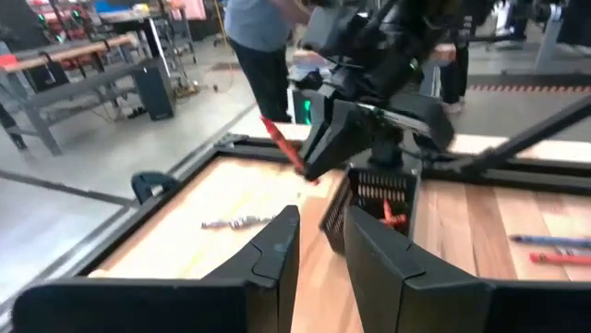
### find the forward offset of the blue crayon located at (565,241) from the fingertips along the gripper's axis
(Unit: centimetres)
about 23.5 cm

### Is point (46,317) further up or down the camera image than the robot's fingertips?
down

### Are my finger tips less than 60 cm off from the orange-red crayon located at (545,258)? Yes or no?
yes

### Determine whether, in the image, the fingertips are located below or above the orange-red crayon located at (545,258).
above

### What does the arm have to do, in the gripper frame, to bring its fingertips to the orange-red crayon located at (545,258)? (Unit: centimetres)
right: 29.7 cm, down: 17.4 cm, forward: 21.2 cm

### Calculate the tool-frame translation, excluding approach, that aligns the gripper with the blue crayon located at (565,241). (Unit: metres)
right: 0.339 m, down: 0.165 m

